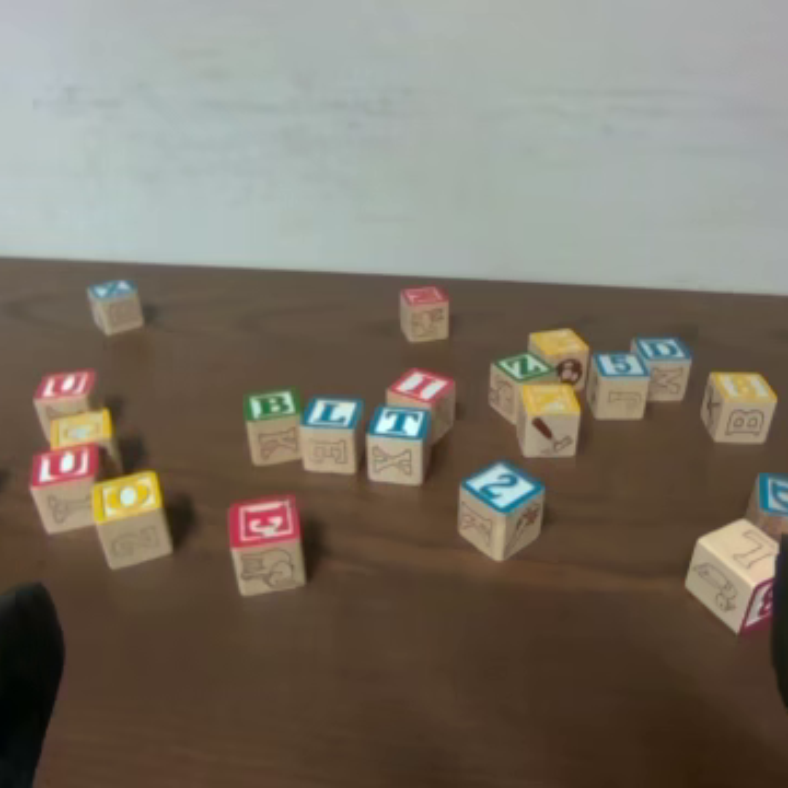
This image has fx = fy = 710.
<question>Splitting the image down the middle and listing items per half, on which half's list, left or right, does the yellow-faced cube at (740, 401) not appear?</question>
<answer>Left</answer>
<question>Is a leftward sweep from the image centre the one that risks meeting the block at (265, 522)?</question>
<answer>Yes</answer>
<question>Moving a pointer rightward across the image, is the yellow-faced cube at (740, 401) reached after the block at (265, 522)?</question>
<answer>Yes</answer>
